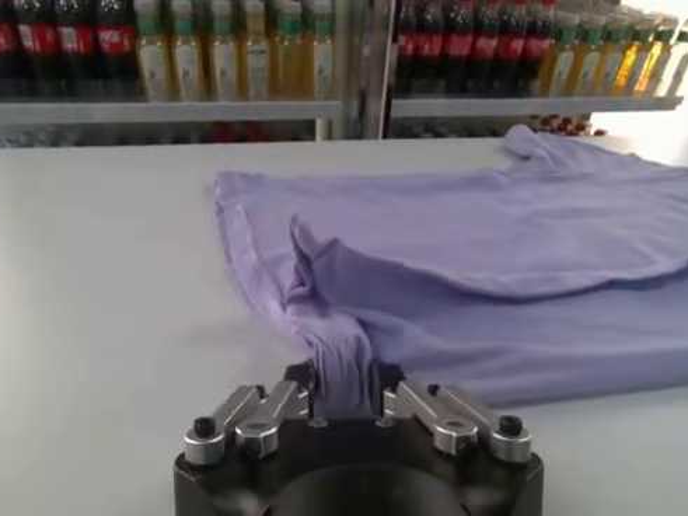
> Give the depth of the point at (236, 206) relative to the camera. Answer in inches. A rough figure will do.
15 inches from the camera.
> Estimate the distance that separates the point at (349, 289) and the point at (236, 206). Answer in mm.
Around 166 millimetres.
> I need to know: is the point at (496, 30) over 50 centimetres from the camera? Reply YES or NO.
YES
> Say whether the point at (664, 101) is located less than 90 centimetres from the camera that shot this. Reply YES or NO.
NO
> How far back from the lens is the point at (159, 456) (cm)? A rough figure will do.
Its depth is about 19 centimetres.
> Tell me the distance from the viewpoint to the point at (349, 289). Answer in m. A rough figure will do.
Roughly 0.26 metres from the viewpoint.
